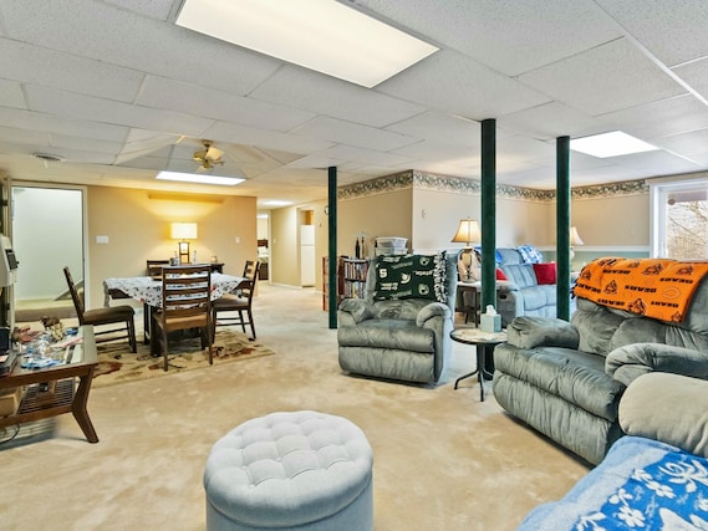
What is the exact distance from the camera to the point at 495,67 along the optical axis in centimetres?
240

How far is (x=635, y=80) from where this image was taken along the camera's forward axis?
263 cm

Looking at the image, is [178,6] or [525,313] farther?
[525,313]

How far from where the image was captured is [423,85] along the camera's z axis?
2659 millimetres

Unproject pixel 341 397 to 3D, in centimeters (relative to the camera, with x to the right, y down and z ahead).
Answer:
(-9, 94, 284)

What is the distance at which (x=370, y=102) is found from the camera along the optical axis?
3.00 meters

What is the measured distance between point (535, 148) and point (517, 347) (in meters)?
2.97

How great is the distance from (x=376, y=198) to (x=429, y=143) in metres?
2.23

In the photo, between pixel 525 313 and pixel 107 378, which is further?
pixel 525 313

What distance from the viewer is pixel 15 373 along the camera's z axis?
198 cm

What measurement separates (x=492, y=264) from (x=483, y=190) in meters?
0.62

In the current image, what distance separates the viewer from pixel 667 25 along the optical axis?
1960 mm

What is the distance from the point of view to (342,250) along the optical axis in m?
7.15

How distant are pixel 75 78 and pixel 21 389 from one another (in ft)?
6.55

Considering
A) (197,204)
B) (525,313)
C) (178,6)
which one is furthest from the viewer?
(197,204)

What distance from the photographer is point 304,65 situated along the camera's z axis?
2.30 meters

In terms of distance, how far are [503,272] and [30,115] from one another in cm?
520

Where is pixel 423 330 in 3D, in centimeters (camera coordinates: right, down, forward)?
(53, 50, 306)

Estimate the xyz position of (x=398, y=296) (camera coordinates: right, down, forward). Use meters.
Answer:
(0.41, 0.28, 3.64)

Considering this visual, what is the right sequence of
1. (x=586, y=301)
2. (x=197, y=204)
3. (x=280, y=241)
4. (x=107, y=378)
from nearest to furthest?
(x=586, y=301) → (x=107, y=378) → (x=197, y=204) → (x=280, y=241)

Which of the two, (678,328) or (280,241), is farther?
(280,241)

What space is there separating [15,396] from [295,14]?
2.57m

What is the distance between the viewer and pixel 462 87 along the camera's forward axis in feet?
8.83
